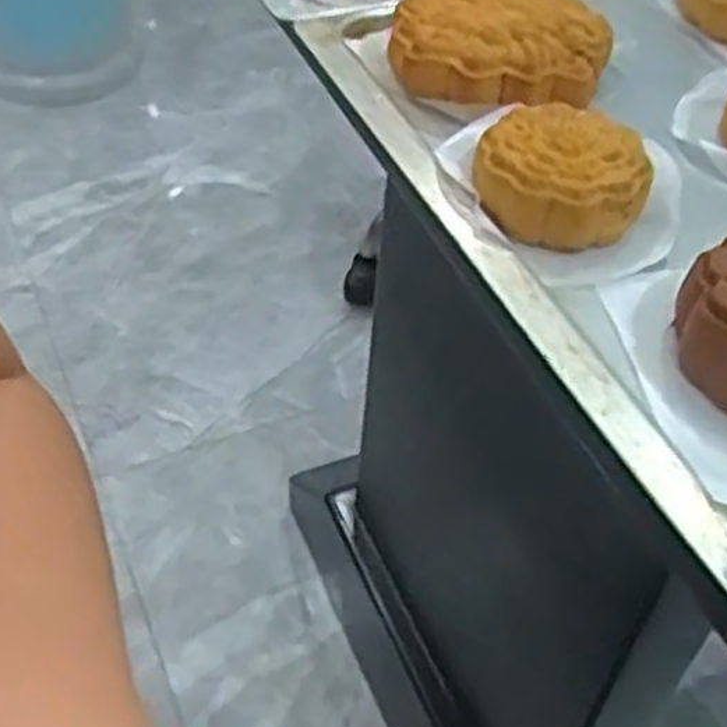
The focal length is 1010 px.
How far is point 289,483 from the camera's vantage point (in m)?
1.185

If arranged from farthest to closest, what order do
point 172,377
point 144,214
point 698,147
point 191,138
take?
1. point 191,138
2. point 144,214
3. point 172,377
4. point 698,147

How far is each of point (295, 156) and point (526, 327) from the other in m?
1.464

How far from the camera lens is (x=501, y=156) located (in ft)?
1.153

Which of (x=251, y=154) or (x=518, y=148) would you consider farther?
(x=251, y=154)

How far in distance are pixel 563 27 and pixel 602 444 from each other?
0.629 ft

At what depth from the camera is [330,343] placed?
1365 mm

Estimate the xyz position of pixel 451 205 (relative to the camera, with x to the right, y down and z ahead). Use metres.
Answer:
(0.031, -0.056, 0.357)

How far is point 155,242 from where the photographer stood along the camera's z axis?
1554 mm

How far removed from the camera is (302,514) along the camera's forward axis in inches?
45.97

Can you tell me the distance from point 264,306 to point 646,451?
1.145 m

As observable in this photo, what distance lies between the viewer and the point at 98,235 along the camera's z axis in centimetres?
156.8

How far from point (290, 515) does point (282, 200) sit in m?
0.588

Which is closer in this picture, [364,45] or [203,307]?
[364,45]

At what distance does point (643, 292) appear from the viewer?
0.342m

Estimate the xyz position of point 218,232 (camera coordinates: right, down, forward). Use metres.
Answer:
(-0.231, -0.208, 1.596)

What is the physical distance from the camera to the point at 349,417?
129.4 centimetres

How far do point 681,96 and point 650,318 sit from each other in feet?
0.456

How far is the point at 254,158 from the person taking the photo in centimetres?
171.2

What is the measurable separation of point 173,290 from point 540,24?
44.48 inches

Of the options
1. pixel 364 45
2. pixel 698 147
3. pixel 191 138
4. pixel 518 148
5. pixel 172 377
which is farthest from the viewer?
pixel 191 138

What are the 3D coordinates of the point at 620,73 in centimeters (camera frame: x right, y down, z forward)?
(11.2, -12.7, 44.2)

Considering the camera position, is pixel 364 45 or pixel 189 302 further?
pixel 189 302
